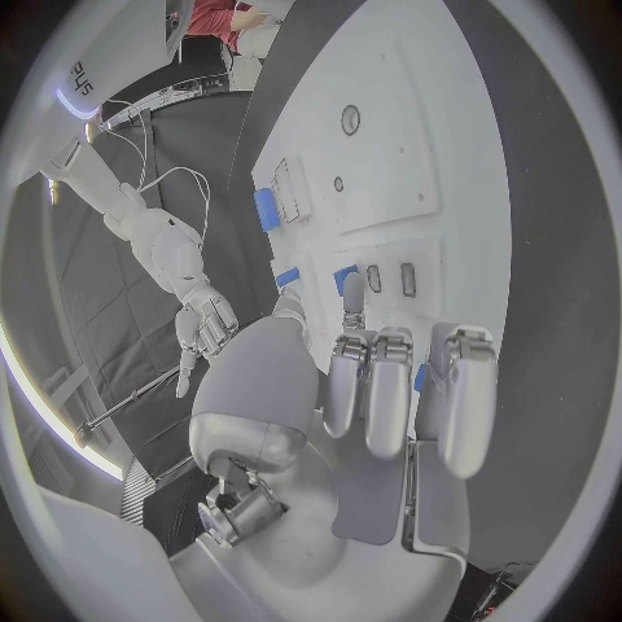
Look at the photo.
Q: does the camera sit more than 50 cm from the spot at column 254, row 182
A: No.
